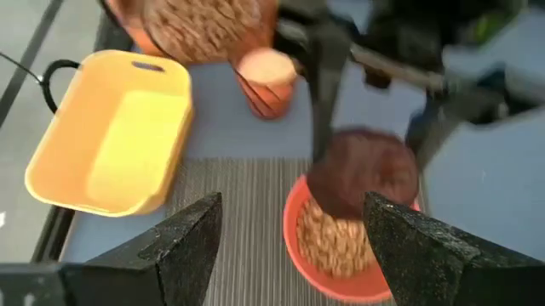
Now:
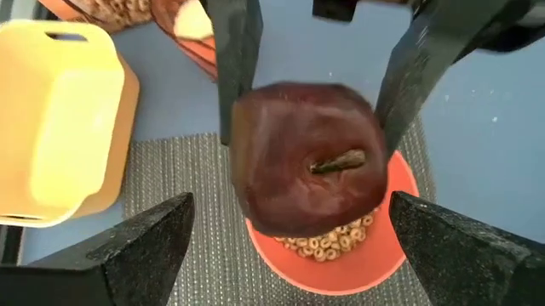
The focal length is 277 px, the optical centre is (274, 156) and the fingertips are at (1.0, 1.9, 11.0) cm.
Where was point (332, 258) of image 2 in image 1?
[346, 274]
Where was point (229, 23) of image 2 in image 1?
[332, 86]
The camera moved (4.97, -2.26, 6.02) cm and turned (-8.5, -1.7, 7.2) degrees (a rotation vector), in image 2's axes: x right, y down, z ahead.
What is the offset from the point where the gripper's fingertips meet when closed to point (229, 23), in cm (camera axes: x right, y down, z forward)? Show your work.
Same point in image 1: (332, 86)
Lens distortion: small
With the camera's turn undone = (332, 86) rotated by (8.5, 1.7, -7.2) degrees = (331, 32)
Shift in x = 331 - 229 = 102 px
Pixels from centre = 331 - 274 = 57 px
Depth = (focal length × move right - pixels from centre × move ahead) / shift = (277 × 4.97 - 57 × 6.02) / 102 = (1376.69 - 343.14) / 102 = 1033.55 / 102 = 10.1 cm
Right of the camera = (x - centre x) × depth / focal length = (229 - 274) × 10.1 / 277 = -1.6 cm
Down from the camera = (y - centre y) × depth / focal length = (23 - 156) × 10.1 / 277 = -4.8 cm
From the fingertips = (right, down, depth) - fingertips = (-1.6, -4.8, 10.1) - (1.0, 1.9, 11.0) = (-2.6, -6.7, -0.9) cm
Would the fingertips close on that exact spot? no
